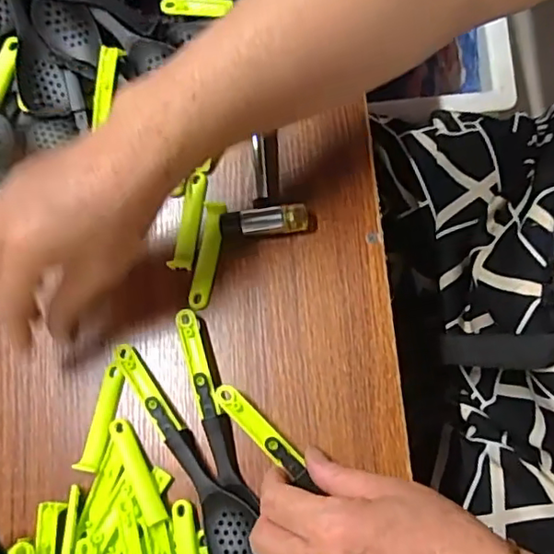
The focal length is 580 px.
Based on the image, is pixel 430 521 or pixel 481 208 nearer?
pixel 430 521

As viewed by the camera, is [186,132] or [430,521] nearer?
[430,521]

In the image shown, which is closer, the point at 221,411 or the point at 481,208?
the point at 221,411

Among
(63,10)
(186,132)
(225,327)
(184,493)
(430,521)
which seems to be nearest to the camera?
(430,521)

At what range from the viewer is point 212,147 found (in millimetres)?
348

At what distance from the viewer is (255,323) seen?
0.408 metres

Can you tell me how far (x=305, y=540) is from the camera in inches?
11.64

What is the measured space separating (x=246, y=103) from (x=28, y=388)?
0.252m

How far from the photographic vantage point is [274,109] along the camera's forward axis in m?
0.352

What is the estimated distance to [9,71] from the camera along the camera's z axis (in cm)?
46.4

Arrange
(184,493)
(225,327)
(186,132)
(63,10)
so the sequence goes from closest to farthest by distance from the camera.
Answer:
(186,132)
(184,493)
(225,327)
(63,10)

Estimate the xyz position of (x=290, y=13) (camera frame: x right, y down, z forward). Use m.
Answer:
(0.007, -0.134, 0.321)

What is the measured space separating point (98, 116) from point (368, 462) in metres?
0.319

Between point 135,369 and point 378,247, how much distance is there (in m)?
0.190

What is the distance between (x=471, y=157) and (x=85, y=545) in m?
0.427

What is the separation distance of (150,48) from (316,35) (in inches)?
7.13

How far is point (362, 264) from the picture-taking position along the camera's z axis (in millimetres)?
409

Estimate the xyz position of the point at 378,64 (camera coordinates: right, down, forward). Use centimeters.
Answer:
(6.0, -12.2, 35.8)

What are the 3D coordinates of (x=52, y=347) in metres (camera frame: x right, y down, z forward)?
(-0.162, 0.052, 0.420)

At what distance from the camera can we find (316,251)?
417 mm

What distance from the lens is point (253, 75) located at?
1.090 ft

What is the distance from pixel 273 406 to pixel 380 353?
0.262ft

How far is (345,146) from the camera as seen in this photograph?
445mm
